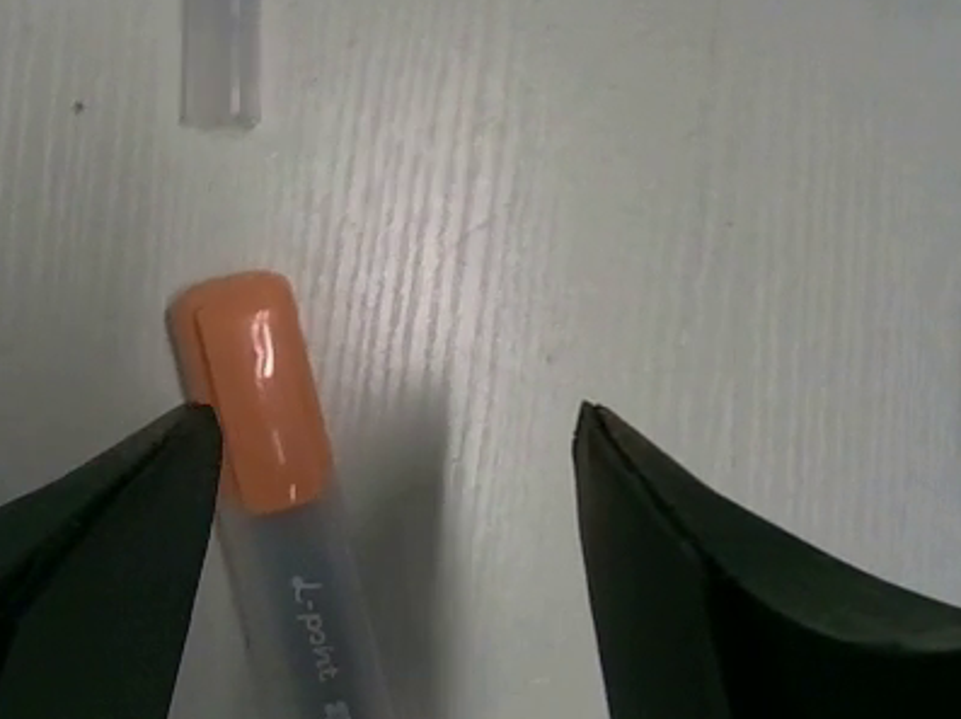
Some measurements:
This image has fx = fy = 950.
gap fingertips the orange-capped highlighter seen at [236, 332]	46 mm
